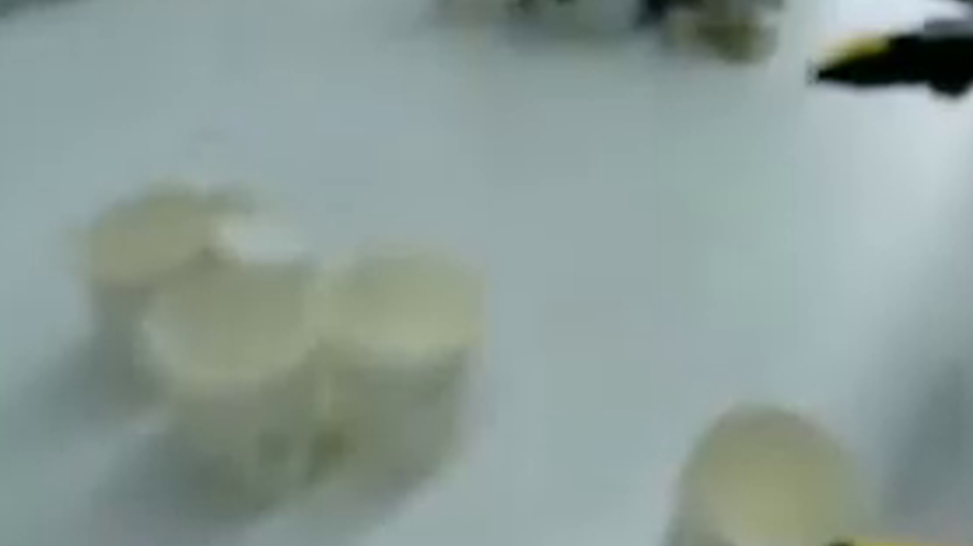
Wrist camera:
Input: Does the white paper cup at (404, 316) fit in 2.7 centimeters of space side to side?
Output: no
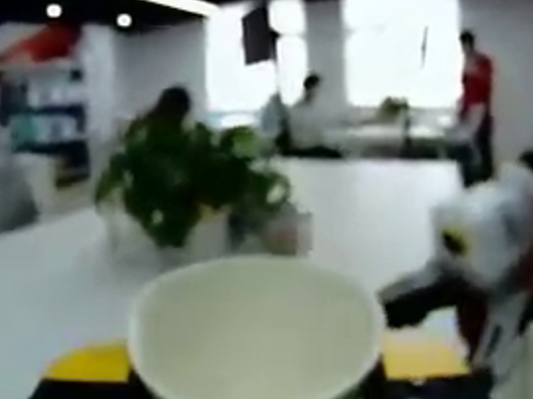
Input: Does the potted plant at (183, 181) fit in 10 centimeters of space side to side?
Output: no
